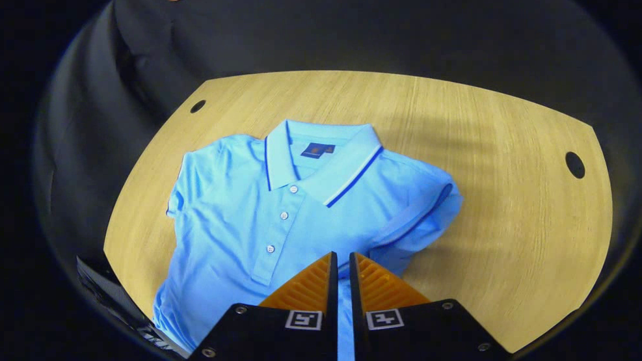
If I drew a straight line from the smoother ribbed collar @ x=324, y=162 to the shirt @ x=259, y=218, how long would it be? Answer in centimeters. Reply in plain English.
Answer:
From the smoother ribbed collar @ x=324, y=162 to the shirt @ x=259, y=218 it is 11.1 centimetres.
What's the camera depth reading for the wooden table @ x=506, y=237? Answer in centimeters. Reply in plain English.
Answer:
The wooden table @ x=506, y=237 has a depth from the camera of 14.6 centimetres.
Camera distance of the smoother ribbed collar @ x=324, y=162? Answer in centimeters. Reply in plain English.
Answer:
From where the picture was taken, the smoother ribbed collar @ x=324, y=162 is about 25.4 centimetres away.
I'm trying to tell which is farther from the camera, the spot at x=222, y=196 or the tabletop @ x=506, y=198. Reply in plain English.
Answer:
Between the spot at x=222, y=196 and the tabletop @ x=506, y=198, the object deeper in the scene is the spot at x=222, y=196.
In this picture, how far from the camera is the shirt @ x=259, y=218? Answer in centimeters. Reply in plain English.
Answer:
Along the camera's viewing axis, the shirt @ x=259, y=218 is 24.2 centimetres out.
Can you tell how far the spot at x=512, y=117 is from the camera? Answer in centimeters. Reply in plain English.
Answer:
The photo places the spot at x=512, y=117 at a depth of 20.6 centimetres.
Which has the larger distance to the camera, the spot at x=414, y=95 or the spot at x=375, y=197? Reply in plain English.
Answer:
Of the spot at x=414, y=95 and the spot at x=375, y=197, the more remote from the camera is the spot at x=414, y=95.
